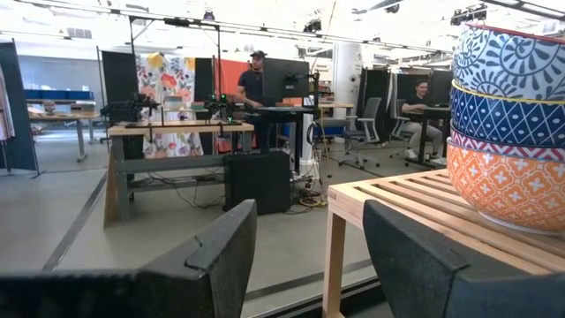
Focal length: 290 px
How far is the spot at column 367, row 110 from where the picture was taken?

Approx. 466.5 cm.

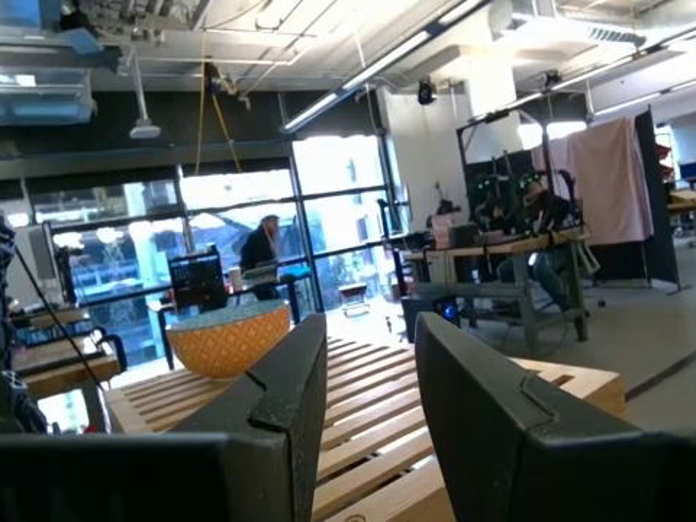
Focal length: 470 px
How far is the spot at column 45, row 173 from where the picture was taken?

Approx. 386.2 cm.

